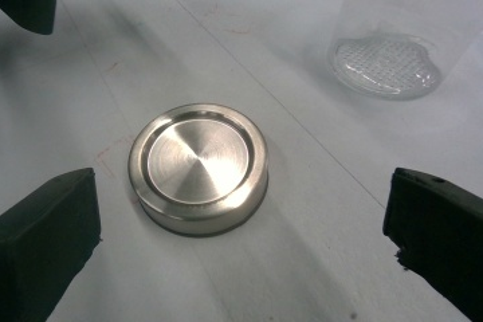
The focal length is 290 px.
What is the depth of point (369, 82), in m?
0.19
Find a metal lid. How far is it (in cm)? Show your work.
Position in the image: (197, 164)
Edges: (129, 170), (266, 170)
Apparent span = 266 − 129 = 137 px
Real span ≈ 6.8 cm
Depth = focal length × real span / apparent span = 290 × 6.8 / 137 = 14.4 cm
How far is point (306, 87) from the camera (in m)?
0.20
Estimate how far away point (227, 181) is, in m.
0.14
